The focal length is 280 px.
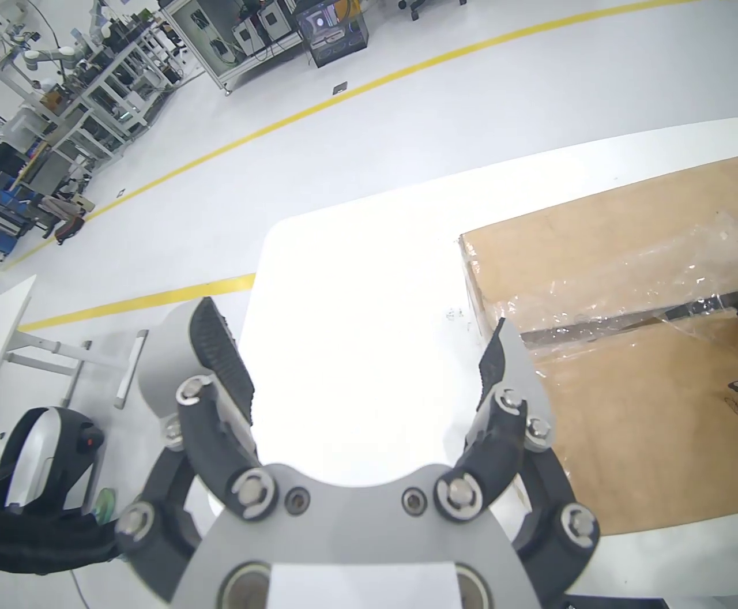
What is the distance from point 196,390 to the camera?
81 millimetres

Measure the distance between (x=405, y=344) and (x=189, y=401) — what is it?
0.359 m

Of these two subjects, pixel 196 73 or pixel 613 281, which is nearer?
pixel 613 281

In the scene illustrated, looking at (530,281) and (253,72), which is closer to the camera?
(530,281)

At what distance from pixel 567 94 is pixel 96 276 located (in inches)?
140.02

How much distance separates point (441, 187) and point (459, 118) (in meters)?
1.279

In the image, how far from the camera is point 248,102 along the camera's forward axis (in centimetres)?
254.9

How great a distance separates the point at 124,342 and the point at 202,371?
222.8 centimetres

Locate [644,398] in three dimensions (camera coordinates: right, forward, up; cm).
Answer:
(18.0, 16.1, -5.8)

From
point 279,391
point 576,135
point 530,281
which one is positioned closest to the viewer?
point 530,281

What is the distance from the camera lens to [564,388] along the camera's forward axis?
178 millimetres

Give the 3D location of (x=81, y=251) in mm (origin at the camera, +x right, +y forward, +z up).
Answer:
(-2881, 2678, 580)

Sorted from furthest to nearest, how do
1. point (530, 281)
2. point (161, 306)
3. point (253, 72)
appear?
point (253, 72) > point (161, 306) > point (530, 281)

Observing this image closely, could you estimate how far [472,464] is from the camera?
68mm

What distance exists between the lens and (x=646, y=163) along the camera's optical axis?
1.228 feet

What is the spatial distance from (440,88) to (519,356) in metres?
2.044

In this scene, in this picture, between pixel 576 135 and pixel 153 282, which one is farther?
pixel 153 282

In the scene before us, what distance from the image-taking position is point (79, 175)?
12.072ft

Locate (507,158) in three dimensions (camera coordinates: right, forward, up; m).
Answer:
(0.670, 1.220, 0.676)

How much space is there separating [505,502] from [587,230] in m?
0.286

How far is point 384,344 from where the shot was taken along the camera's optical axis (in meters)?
0.427

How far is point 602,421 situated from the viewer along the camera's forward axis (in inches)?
6.50

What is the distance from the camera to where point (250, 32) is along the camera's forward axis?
240.4 centimetres
